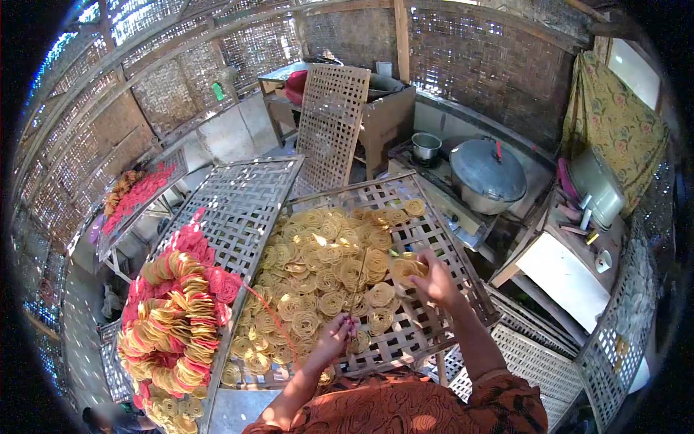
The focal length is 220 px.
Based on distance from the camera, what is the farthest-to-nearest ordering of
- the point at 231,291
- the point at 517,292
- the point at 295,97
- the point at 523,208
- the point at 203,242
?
1. the point at 295,97
2. the point at 523,208
3. the point at 517,292
4. the point at 203,242
5. the point at 231,291

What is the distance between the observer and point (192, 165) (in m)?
1.733

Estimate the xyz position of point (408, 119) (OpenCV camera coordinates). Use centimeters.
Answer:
(43.9, -68.3, 146.5)

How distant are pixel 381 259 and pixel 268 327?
34.3 centimetres

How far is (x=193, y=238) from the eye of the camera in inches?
24.78

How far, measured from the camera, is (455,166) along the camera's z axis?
0.956 meters

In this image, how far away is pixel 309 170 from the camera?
1.678 m

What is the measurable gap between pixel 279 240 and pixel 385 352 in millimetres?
428

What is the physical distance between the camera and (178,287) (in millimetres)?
446

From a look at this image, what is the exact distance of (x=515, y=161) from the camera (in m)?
0.901

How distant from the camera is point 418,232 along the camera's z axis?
63.7cm

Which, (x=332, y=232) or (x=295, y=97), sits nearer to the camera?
(x=332, y=232)

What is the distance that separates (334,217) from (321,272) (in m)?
0.191

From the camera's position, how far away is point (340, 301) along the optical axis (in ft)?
1.699

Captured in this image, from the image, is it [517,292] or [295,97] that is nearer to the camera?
[517,292]

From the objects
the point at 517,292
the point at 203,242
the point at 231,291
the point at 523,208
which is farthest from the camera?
the point at 523,208

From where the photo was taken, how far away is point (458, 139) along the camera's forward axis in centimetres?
121.3

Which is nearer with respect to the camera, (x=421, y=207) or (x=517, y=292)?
(x=421, y=207)

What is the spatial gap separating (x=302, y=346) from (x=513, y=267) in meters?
0.914

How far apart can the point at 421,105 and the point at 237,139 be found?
173.6 cm

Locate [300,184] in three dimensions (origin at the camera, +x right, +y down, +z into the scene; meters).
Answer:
(-0.398, -0.241, 1.800)

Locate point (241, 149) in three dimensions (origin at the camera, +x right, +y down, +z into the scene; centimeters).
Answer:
(-110.8, -66.4, 203.7)

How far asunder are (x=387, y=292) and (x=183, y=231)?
0.748 meters
